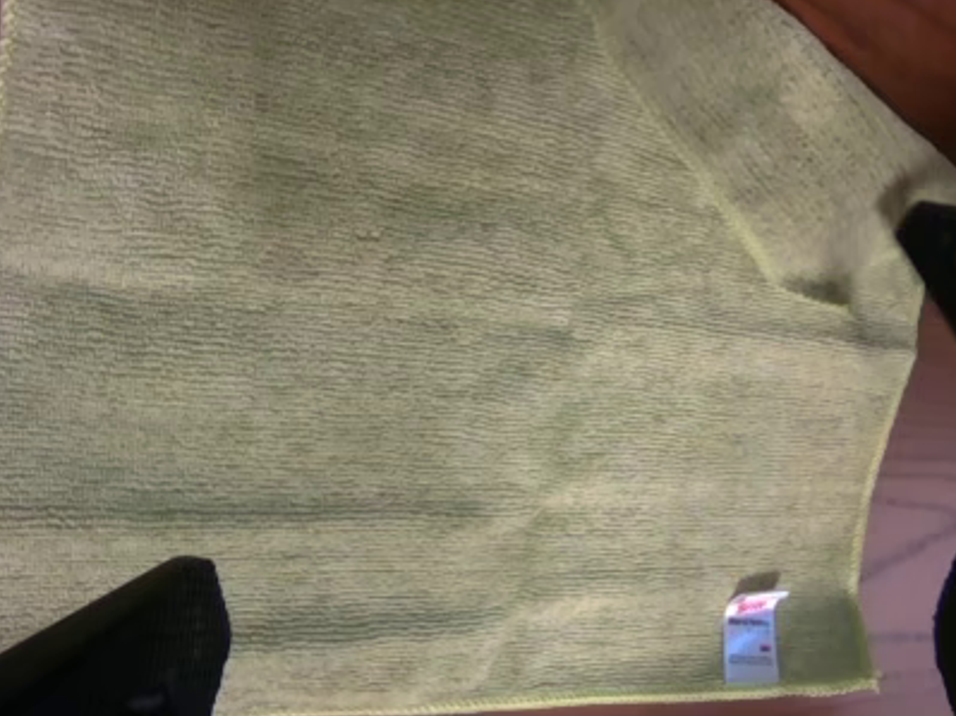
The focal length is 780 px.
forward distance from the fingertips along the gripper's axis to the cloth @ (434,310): 5.3in
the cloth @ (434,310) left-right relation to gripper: Left
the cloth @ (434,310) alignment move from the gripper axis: Left by 1.5in and down by 1.0in
